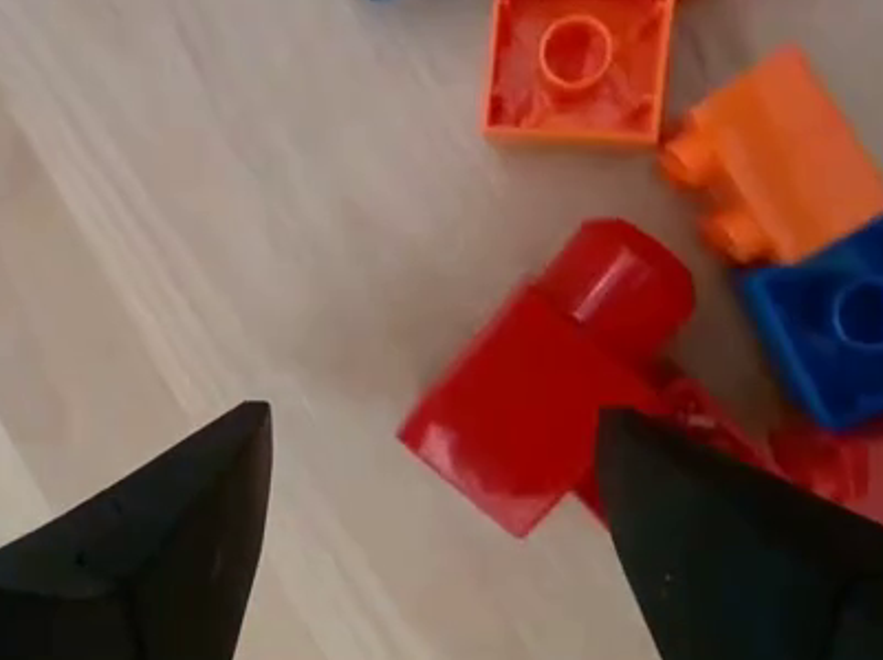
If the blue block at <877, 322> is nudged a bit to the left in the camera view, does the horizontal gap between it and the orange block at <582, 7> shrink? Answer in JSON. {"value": "yes"}
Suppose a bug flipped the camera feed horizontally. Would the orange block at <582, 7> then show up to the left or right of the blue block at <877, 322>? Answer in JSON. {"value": "right"}
